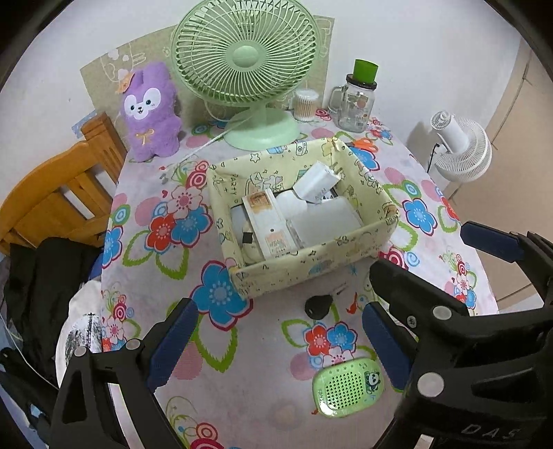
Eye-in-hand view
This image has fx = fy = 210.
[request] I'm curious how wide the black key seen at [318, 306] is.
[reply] 3.5 cm.
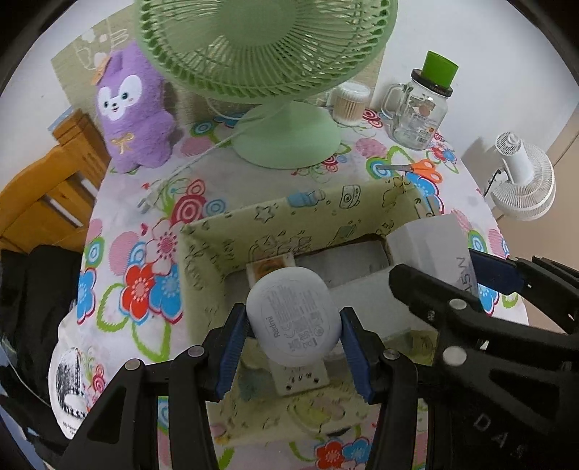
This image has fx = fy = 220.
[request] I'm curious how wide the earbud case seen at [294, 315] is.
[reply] 4.3 cm.
